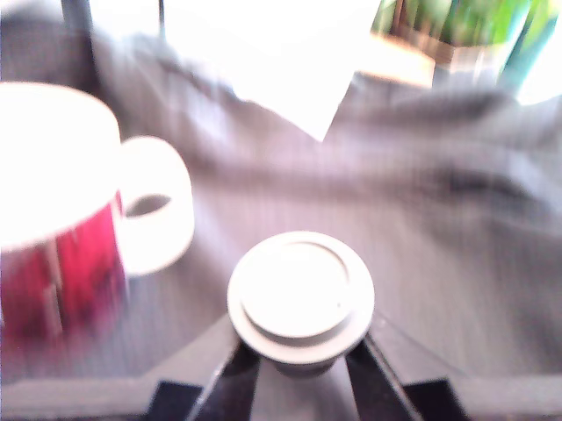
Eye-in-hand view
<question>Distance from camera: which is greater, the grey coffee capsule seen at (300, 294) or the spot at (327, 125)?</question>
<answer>the spot at (327, 125)</answer>
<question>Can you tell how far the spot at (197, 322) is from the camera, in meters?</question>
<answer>0.194 meters</answer>
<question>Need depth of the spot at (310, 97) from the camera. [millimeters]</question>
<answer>366 millimeters</answer>
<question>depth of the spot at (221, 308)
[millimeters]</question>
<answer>203 millimeters</answer>
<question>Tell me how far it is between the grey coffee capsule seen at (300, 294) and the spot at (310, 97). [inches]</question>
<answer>12.0 inches</answer>
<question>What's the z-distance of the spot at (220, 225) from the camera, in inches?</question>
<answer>10.1 inches</answer>
